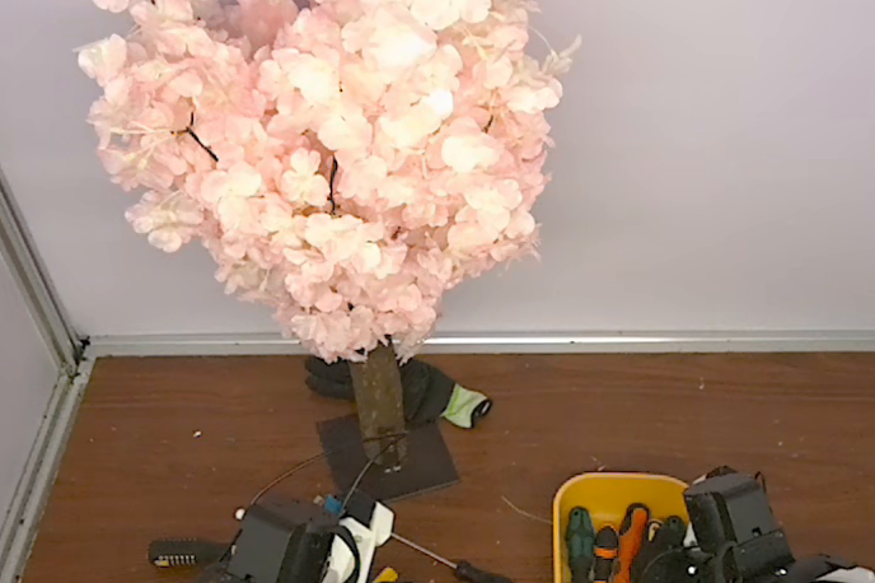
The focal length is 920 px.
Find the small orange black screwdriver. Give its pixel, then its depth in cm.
(604, 551), 100.3 cm
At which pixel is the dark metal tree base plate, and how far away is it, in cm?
(425, 463), 111.3 cm
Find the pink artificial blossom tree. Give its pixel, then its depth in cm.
(351, 115), 62.3 cm
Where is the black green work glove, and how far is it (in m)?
(430, 396), 1.157 m
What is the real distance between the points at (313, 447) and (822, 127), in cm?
71.2
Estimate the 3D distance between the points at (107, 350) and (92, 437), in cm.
15.3
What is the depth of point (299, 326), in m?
0.832
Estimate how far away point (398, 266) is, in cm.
67.5
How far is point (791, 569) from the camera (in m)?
0.706
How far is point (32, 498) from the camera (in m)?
1.128
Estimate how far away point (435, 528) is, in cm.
105.8
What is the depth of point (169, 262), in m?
0.738
